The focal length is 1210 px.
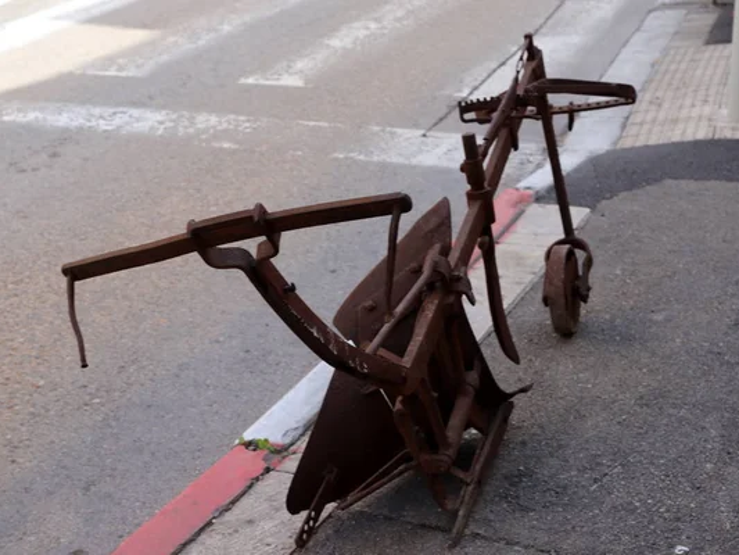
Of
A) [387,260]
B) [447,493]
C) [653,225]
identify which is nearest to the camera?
[387,260]

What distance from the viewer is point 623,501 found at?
13.6 feet

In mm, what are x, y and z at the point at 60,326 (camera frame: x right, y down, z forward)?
(-1607, 256, 6288)

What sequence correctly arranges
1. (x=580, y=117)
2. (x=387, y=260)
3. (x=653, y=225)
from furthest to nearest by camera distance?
(x=580, y=117), (x=653, y=225), (x=387, y=260)

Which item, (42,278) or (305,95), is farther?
(305,95)

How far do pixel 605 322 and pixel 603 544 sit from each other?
183 cm

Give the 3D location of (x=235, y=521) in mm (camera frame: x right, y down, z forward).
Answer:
(-492, 889, 4417)

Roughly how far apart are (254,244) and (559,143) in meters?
2.76

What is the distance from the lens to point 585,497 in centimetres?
420

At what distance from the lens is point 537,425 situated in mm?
4719

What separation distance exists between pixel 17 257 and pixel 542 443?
3.91 metres

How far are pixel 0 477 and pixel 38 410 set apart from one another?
554mm

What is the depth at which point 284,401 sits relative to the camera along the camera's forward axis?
5.30m

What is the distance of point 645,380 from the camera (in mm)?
5020

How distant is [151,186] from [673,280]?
12.7 ft

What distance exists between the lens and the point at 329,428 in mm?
4052

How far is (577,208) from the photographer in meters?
7.25

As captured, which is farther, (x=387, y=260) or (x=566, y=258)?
(x=566, y=258)

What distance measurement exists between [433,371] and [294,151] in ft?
16.5

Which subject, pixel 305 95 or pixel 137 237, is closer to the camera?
pixel 137 237

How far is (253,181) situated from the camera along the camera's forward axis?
8.35m

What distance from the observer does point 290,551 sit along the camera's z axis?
13.6 feet

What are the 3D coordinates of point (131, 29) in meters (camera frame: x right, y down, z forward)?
(-2.53, -2.63, 12.83)
